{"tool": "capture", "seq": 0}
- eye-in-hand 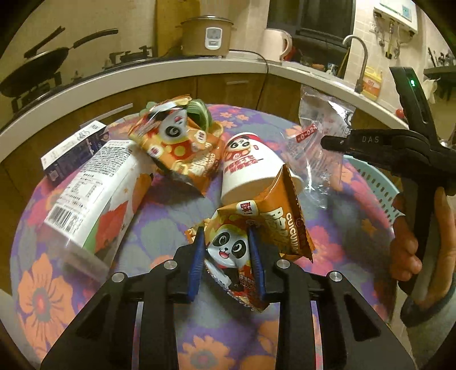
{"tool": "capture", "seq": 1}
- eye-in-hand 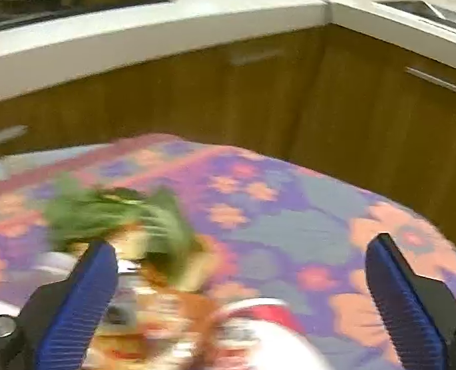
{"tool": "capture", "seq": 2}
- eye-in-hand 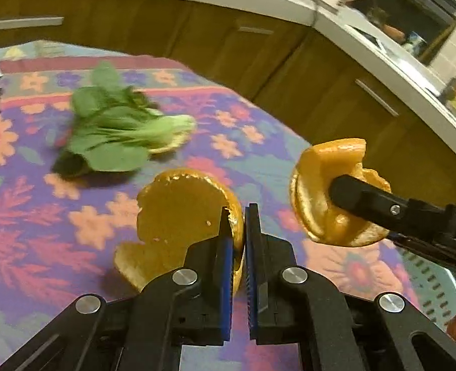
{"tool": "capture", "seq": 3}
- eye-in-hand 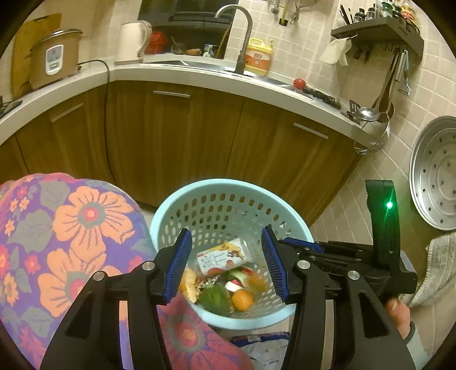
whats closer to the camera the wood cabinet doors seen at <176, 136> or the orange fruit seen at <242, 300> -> orange fruit
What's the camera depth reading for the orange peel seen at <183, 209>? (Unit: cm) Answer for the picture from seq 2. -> 13.1
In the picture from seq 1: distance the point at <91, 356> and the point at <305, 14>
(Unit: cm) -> 71.8
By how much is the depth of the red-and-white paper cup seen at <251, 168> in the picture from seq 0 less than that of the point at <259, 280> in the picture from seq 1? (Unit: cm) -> 16.5
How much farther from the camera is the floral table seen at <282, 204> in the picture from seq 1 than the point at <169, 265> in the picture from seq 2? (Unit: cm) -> 24.8
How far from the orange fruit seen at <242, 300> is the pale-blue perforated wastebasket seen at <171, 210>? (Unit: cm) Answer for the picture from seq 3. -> 25.5
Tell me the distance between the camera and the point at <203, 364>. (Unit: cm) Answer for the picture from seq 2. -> 16.8
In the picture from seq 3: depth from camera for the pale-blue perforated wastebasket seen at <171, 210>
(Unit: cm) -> 27.7
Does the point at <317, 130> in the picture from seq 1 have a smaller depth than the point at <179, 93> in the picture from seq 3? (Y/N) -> N
